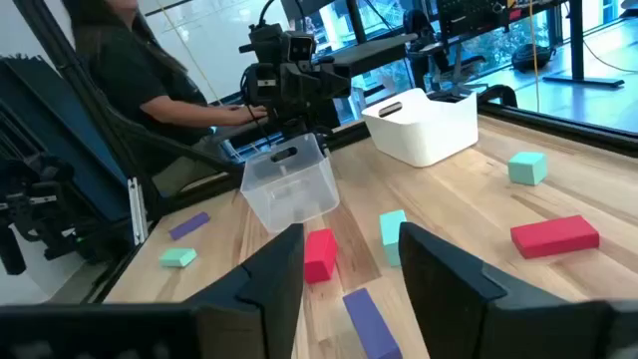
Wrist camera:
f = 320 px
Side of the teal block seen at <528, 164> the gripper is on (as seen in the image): left
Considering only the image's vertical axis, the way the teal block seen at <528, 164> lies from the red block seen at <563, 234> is up.
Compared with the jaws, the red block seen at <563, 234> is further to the right in the image.
